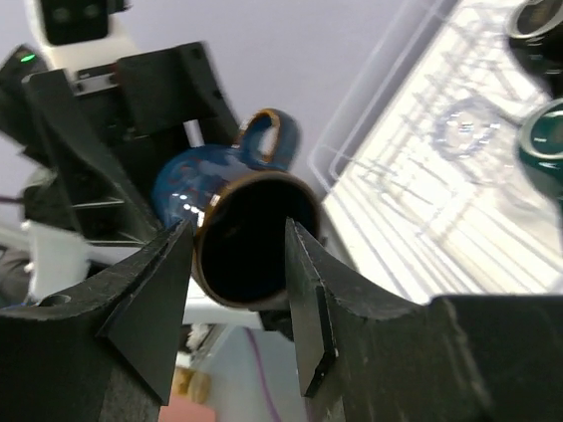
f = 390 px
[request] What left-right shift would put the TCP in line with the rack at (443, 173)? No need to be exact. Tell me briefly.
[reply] From here, 26 cm right.
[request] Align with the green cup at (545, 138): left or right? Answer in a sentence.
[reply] That's right.
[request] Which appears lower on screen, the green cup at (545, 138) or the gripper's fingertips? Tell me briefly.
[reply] In the 2D image, the gripper's fingertips appear lower than the green cup at (545, 138).
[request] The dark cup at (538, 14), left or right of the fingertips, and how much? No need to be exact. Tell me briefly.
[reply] For the dark cup at (538, 14): 24 cm right.
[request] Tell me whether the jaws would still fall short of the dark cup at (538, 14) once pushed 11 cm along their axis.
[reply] yes
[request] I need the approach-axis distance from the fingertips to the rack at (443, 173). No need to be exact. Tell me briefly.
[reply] Still 26 cm.
